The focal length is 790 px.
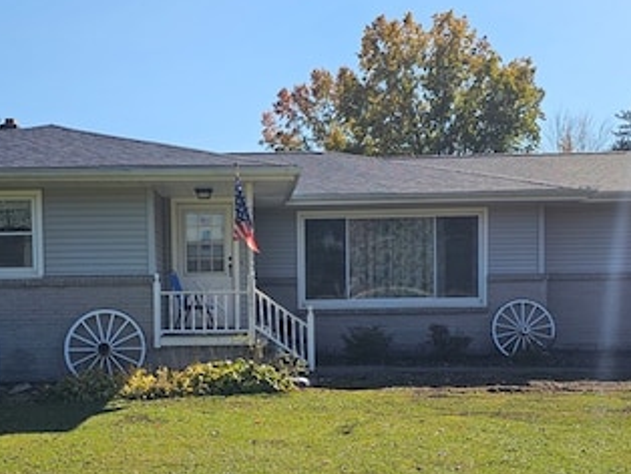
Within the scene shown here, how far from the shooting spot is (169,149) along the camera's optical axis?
435 inches

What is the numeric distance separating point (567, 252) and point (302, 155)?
567cm

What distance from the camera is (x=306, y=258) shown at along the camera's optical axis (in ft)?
44.8

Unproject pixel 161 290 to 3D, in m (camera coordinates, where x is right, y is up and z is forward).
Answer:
(-2.25, -0.78, 11.46)

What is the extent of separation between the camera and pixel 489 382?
10341 millimetres

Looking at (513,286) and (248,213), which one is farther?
(513,286)

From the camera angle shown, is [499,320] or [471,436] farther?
[499,320]

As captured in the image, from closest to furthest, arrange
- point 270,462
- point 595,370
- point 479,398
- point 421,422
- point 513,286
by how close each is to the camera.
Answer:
point 270,462 < point 421,422 < point 479,398 < point 595,370 < point 513,286

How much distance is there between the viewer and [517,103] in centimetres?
3576

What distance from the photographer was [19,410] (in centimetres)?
840

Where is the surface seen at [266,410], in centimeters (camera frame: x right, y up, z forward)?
(-51, -182, 815)

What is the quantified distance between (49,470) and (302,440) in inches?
83.7

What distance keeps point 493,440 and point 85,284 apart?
243 inches

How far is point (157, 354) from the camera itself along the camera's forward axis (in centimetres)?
1062

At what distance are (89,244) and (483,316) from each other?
6.64 metres

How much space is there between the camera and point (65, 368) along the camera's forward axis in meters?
10.5

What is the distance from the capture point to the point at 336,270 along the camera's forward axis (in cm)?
1370

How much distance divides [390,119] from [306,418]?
29.2 meters

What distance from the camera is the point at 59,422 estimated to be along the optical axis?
7628 millimetres

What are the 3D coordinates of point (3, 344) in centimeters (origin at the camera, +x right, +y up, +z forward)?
(-427, -146, 1048)

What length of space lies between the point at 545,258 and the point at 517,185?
1.64 m

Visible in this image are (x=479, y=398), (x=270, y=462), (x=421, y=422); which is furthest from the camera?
(x=479, y=398)

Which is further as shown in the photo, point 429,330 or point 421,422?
point 429,330
